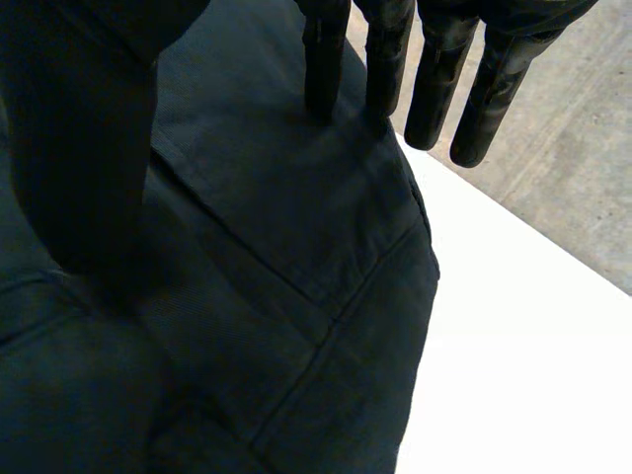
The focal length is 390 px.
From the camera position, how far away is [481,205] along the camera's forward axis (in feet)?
1.601

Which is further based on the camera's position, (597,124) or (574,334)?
(597,124)

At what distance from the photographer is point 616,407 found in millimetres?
220

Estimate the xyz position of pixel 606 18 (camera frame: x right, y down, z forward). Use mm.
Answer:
(350, -257, 460)

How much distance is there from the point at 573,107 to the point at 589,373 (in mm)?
385

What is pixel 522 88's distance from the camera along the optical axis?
52.5 centimetres

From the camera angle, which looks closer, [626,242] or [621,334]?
[621,334]

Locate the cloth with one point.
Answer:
[276, 295]

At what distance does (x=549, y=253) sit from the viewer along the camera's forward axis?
445 millimetres

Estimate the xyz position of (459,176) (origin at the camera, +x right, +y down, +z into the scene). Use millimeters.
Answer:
(224, -88, 591)

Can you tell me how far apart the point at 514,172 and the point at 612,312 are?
237 millimetres

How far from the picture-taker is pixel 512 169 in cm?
54.2

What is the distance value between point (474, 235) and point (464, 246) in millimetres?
44

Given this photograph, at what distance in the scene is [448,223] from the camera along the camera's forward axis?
1.165 ft

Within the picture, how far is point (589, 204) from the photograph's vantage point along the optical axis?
48.4 cm

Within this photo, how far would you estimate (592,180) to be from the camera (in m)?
0.479

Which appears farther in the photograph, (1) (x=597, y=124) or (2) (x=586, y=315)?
(1) (x=597, y=124)

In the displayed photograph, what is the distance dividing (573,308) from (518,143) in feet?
0.952
